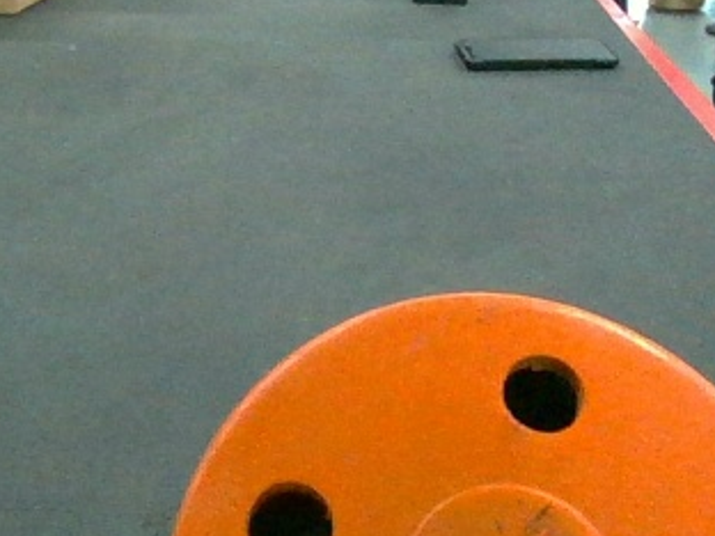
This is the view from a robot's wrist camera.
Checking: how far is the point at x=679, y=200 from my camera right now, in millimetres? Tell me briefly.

Seen from the camera, the point at x=679, y=200 lies at a depth of 724 mm.

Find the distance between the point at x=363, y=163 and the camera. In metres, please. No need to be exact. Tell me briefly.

The distance from the camera to the point at x=363, y=163 is 0.77 m.

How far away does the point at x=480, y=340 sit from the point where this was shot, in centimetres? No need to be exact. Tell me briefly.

In camera coordinates, the point at x=480, y=340 has a depth of 7 cm.

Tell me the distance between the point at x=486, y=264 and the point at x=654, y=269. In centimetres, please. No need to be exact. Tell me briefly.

The distance of the point at x=486, y=264 from the point at x=654, y=269 is about 11 cm.

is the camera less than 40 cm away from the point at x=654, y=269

no

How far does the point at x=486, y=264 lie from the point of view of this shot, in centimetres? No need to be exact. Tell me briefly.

The camera is separated from the point at x=486, y=264 by 62 cm.

